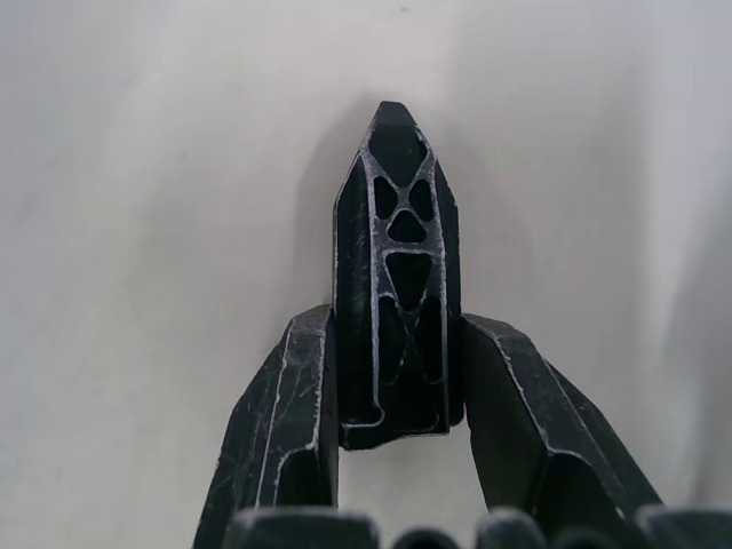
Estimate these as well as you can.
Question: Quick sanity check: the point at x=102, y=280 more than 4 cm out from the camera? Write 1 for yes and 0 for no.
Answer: 1

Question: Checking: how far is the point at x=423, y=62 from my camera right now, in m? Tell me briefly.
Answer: The point at x=423, y=62 has a depth from the camera of 0.111 m.

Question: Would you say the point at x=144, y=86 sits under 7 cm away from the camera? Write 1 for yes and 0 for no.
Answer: 0

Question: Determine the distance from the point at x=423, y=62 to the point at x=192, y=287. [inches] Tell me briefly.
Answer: Measured in 3D, the distance from the point at x=423, y=62 to the point at x=192, y=287 is 3.1 in.

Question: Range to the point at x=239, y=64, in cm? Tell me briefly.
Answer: The point at x=239, y=64 sits 10.5 cm from the camera.

